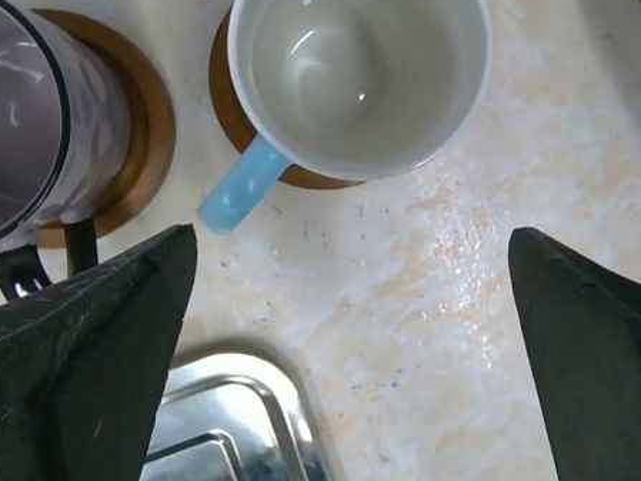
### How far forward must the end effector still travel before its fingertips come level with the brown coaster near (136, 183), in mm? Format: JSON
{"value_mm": 81}

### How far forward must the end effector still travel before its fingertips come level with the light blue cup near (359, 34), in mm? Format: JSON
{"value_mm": 147}

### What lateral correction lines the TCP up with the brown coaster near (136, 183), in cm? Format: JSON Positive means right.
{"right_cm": -10.3}

